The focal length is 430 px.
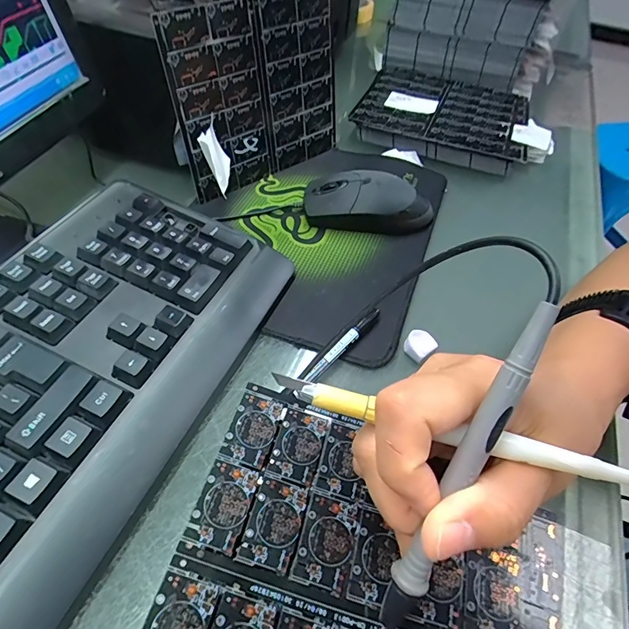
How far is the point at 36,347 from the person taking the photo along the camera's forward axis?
244mm

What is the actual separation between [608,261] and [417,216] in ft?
0.485

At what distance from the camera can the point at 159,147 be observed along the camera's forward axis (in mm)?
393

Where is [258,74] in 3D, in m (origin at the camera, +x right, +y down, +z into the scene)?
(-0.048, -0.203, 0.364)

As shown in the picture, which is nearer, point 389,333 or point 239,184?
point 389,333

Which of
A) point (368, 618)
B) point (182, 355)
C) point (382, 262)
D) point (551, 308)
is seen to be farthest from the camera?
point (382, 262)

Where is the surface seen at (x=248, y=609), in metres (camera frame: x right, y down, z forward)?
(-0.026, 0.115, 0.168)

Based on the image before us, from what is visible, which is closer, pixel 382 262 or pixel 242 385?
pixel 242 385

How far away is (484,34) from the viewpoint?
52.2 centimetres

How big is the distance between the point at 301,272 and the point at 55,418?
193 mm

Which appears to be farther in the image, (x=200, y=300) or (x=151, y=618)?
(x=200, y=300)

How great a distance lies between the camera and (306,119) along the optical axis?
424 millimetres

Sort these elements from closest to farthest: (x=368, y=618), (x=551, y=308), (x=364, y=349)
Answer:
(x=551, y=308), (x=368, y=618), (x=364, y=349)

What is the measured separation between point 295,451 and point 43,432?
0.130 meters

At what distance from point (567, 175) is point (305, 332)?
1.184ft

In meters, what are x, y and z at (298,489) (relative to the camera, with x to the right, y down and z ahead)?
(-0.008, 0.081, 0.200)

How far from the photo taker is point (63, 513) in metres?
0.205

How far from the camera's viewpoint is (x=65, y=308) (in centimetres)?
26.2

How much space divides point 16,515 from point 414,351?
0.776 ft

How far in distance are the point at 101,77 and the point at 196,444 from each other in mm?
314

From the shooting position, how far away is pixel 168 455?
0.782 feet

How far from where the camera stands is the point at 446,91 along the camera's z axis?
523 millimetres

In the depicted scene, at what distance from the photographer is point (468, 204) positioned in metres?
0.437
